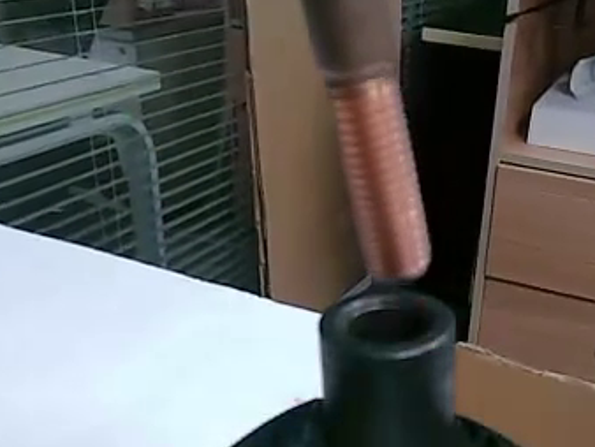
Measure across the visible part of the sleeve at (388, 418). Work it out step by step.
Real span ≈ 2.0 cm
Edge pixels: (328, 418), (453, 418)
Span in the image = 453 − 328 = 125 px
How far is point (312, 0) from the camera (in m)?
0.103
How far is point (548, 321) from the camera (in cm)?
128.3
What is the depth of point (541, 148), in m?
1.210
